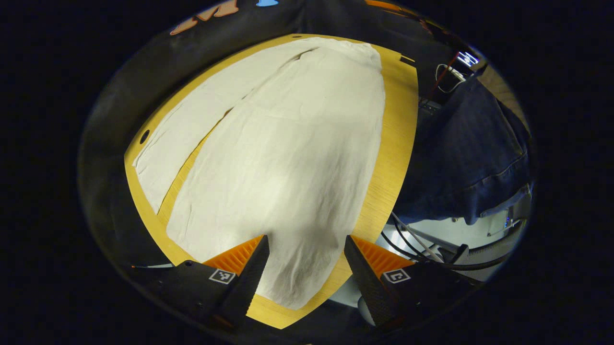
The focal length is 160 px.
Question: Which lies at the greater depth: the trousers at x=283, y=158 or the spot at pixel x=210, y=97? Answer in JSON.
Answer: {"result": "spot at pixel x=210, y=97"}

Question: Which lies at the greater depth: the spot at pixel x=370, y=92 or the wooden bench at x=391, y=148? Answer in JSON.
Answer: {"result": "spot at pixel x=370, y=92"}

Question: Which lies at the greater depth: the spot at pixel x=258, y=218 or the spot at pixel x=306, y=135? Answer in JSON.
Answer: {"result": "spot at pixel x=306, y=135"}

